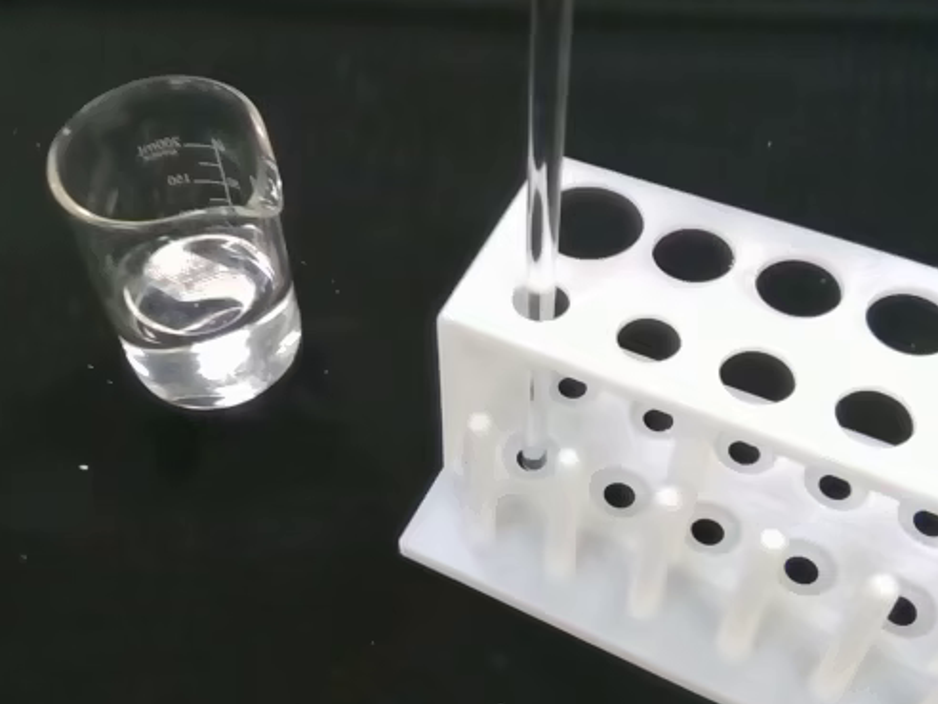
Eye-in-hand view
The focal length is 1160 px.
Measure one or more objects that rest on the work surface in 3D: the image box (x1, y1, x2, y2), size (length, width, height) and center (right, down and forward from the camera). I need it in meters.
- glass beaker: [46, 76, 301, 408], [0.067, 0.065, 0.098], [-0.094, -0.032, 0.384] m

